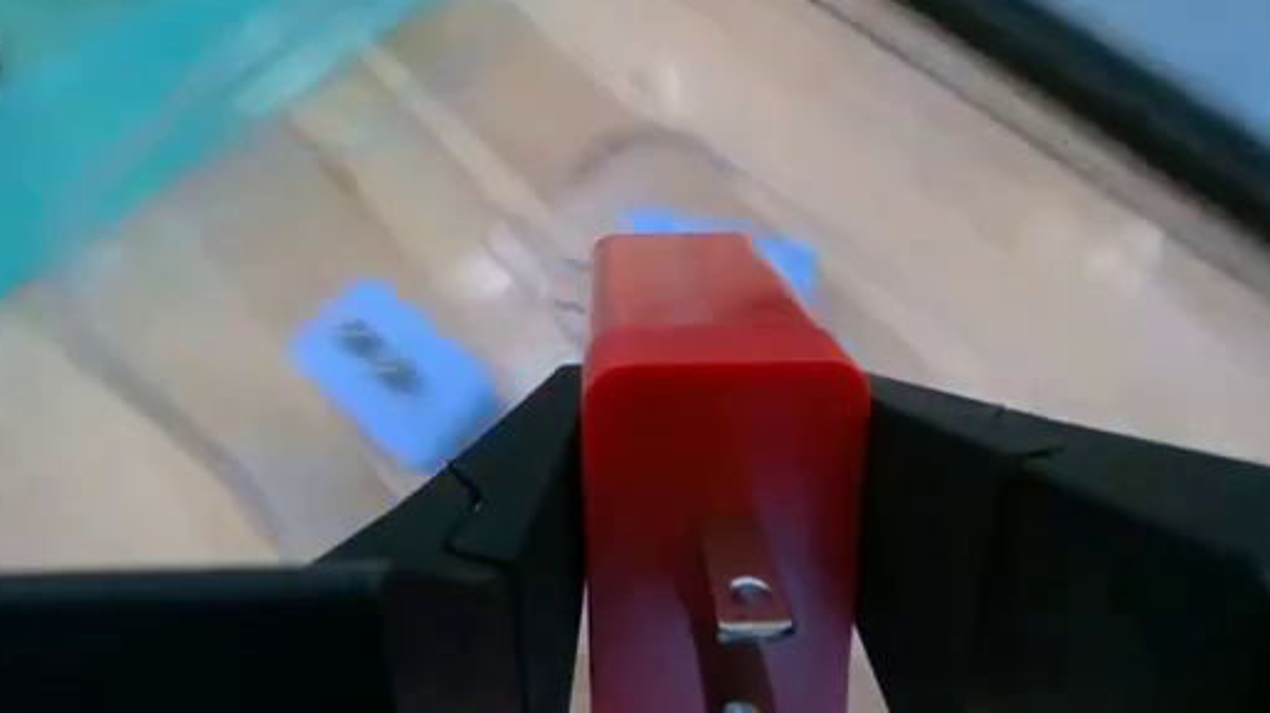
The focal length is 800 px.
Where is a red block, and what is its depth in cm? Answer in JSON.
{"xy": [723, 440], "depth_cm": 7.7}
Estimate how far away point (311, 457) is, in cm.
23.8
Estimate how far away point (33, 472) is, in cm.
24.2
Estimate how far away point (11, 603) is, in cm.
3.4
